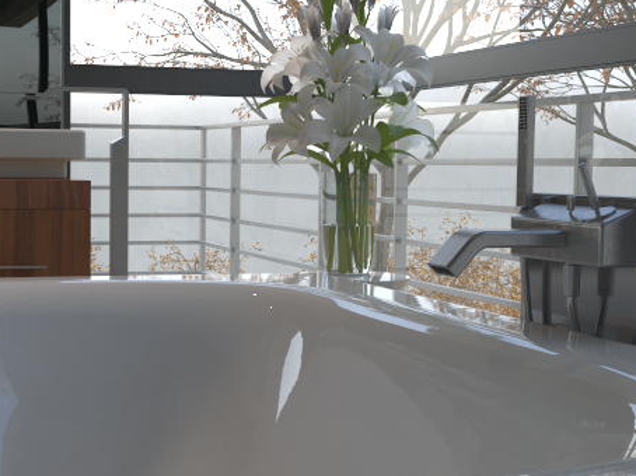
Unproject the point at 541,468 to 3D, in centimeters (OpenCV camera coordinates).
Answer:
(29, 30, 167)

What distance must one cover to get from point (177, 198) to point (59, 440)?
169 inches

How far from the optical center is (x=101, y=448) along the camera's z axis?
8.22 ft

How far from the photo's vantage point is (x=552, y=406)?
5.54 feet

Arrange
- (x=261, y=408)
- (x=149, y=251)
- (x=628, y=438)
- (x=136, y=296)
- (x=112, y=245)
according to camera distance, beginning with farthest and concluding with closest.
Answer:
(x=149, y=251) > (x=112, y=245) > (x=136, y=296) > (x=261, y=408) > (x=628, y=438)

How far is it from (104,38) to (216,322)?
13.6 ft

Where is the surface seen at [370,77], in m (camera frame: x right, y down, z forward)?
(0.13, -0.39, 3.07)

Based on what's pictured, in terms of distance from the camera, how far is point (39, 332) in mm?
2533

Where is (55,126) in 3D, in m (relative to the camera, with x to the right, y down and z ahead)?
(-0.86, -0.36, 4.00)

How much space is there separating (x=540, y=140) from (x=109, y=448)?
2.88m

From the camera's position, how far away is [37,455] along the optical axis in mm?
2453

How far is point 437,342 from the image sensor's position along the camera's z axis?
204 cm

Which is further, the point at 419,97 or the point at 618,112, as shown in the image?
the point at 419,97

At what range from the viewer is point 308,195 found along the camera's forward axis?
976 cm

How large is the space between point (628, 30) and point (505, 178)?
2.37 m

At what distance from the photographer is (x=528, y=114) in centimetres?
214

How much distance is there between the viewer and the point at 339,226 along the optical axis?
10.2 feet

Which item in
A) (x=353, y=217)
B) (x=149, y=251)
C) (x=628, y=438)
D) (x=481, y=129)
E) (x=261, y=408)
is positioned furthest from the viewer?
(x=149, y=251)

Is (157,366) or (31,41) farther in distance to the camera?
(31,41)

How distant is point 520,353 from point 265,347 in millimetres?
809

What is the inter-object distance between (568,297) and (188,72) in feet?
7.88

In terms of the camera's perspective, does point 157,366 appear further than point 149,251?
No

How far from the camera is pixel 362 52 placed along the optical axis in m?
3.01
